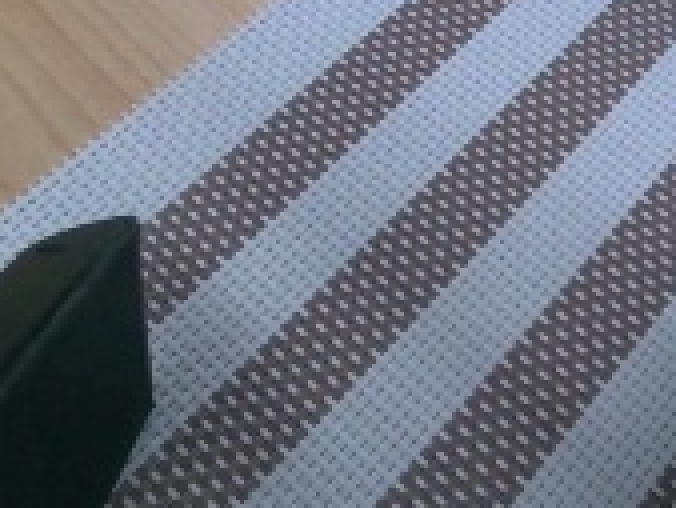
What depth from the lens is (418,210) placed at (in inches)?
4.56

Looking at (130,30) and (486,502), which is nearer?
(486,502)

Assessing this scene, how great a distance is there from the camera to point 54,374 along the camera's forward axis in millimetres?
73

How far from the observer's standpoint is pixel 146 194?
0.382 feet

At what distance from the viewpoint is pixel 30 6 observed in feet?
0.422

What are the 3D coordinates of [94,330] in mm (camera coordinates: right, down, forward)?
(-22, 7, 79)

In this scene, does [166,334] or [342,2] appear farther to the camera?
[342,2]

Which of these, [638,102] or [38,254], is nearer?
[38,254]

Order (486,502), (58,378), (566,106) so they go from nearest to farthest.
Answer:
(58,378) → (486,502) → (566,106)

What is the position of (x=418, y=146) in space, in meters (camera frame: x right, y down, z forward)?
(0.011, -0.015, 0.120)

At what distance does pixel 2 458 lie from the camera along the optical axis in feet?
0.213

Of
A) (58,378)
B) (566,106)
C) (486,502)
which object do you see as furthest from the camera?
(566,106)

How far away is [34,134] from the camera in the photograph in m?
0.120

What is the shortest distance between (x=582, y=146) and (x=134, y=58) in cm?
6.5

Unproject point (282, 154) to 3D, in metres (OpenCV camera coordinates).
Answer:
(-0.007, -0.014, 0.119)

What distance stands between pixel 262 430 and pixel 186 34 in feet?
0.194

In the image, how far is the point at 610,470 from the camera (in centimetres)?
10.2

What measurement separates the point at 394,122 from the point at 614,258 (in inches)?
1.39

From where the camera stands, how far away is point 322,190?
11.7 cm

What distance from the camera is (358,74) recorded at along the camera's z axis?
0.125m

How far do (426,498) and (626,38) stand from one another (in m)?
0.075

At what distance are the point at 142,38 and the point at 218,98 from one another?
16 mm

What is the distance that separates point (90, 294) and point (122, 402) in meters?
0.016
